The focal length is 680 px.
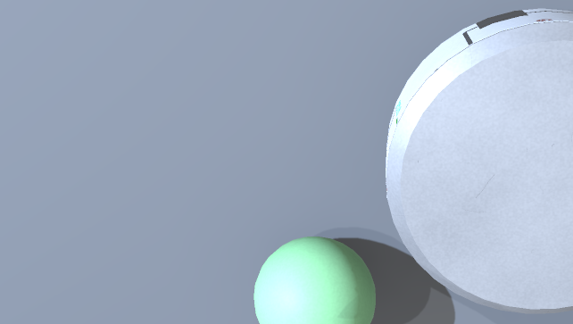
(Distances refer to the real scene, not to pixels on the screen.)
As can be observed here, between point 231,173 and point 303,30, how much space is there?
55 millimetres

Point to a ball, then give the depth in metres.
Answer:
(314, 297), 0.203 metres

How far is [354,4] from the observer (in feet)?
0.686

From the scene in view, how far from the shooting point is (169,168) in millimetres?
237

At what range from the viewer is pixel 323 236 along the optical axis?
0.237 metres

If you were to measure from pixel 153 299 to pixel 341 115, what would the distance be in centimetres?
10.2

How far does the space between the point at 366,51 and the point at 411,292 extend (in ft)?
0.283

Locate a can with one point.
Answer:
[531, 162]

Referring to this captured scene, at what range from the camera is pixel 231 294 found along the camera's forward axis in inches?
9.84

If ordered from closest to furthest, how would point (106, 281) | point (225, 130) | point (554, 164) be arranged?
point (554, 164) < point (225, 130) < point (106, 281)

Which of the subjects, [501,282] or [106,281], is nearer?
[501,282]

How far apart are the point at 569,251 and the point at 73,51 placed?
0.166m

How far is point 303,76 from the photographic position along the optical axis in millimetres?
219

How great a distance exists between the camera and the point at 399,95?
216 millimetres

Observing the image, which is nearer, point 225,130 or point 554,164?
point 554,164

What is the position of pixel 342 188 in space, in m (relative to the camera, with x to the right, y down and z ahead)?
(0.019, 0.009, 0.230)

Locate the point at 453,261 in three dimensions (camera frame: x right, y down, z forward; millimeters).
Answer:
(48, 29, 194)

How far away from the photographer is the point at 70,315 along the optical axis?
26.4 centimetres

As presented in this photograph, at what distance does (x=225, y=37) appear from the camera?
218mm
